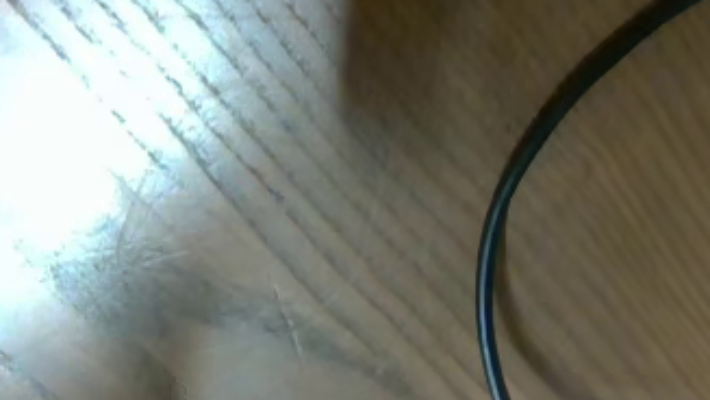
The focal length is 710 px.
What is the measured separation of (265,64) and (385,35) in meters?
0.028

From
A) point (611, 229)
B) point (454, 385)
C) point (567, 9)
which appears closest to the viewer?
point (567, 9)

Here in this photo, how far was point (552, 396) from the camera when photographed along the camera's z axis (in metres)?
0.205

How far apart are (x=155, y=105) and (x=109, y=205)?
30 mm

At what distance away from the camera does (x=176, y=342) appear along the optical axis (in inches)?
7.96

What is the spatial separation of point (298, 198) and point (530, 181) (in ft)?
0.194

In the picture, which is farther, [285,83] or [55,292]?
[55,292]

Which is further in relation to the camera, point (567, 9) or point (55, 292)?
point (55, 292)

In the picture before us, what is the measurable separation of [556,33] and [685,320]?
93 millimetres

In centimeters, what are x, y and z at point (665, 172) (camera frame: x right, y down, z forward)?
(8.0, -0.7, 17.3)

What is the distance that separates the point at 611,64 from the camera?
162 mm

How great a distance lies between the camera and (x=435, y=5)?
0.521 ft

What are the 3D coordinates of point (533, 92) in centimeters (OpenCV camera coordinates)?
(4.3, -2.6, 16.6)

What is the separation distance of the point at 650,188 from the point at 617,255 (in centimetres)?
2.1

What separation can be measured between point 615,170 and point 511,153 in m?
0.028

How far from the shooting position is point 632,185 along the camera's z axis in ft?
0.575

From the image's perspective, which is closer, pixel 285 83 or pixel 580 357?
pixel 285 83

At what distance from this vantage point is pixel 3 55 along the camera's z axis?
17.0 centimetres

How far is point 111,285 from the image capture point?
0.640 feet

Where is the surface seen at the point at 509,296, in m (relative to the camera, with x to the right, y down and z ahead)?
(0.043, 0.027, 0.191)

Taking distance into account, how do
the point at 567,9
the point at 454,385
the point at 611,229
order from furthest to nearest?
the point at 454,385, the point at 611,229, the point at 567,9

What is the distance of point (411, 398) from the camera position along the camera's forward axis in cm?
20.8

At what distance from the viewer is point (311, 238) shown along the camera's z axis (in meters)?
0.186
